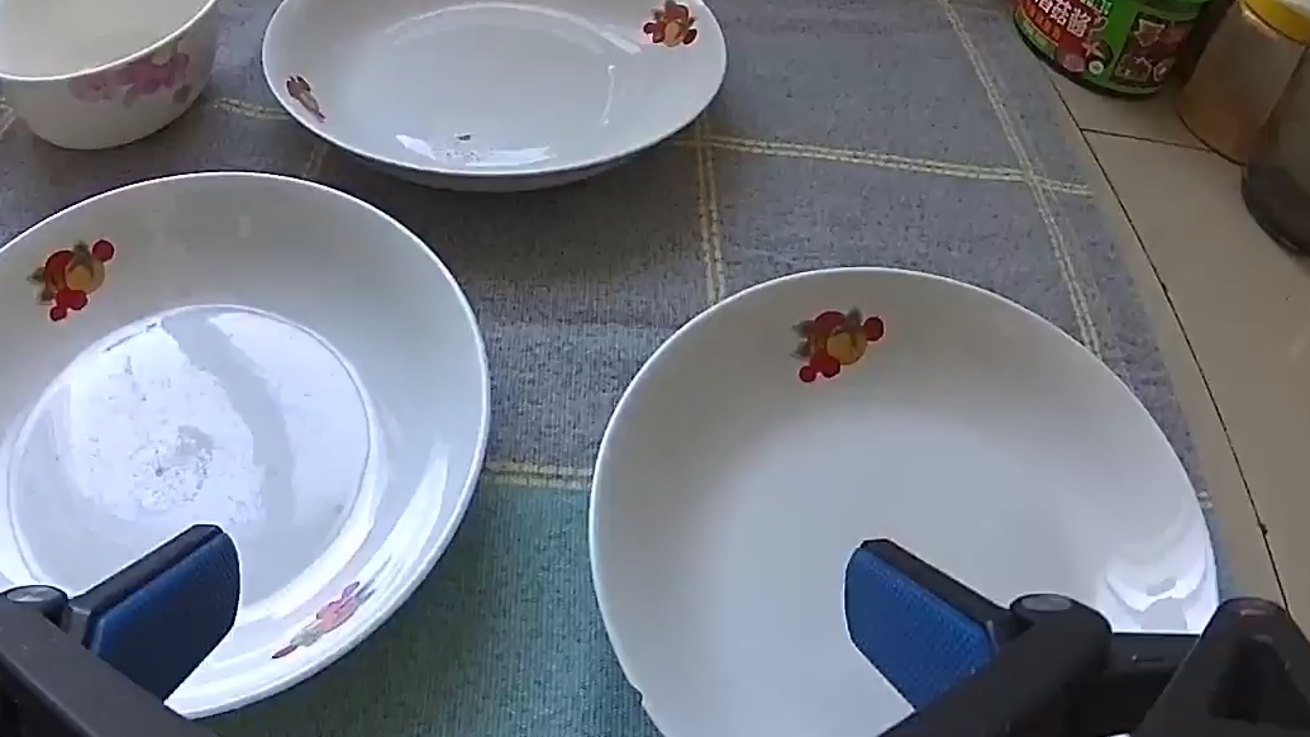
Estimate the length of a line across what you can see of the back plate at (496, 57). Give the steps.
Actual size ≈ 18.0 cm
Opposite edges: (262, 56), (727, 56)
Size in pixels = 727 - 262 = 465 px
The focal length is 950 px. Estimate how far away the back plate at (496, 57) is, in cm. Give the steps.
Distance = focal length · actual size / size in pixels = 950 · 18.0 / 465 = 36.8 cm
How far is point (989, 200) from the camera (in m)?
0.351
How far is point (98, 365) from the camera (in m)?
0.277
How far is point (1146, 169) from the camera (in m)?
0.378
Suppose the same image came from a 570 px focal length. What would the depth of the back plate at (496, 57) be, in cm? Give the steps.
Distance = focal length · actual size / size in pixels = 570 · 18.0 / 465 = 22.1 cm
